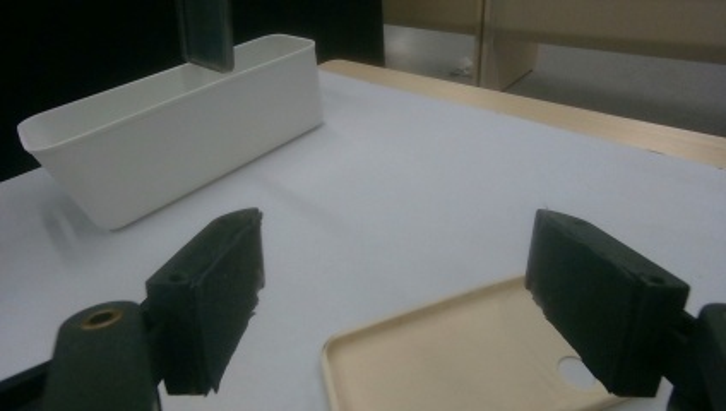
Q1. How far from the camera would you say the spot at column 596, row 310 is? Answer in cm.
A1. approx. 7.5 cm

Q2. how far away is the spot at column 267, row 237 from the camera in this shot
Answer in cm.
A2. approx. 31.5 cm

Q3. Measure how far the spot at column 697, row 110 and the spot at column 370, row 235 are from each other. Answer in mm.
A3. approx. 2015 mm

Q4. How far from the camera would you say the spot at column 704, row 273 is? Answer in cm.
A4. approx. 23.4 cm

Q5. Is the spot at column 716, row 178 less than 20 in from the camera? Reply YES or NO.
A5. YES

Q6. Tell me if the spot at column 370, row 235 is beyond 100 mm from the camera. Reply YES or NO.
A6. YES

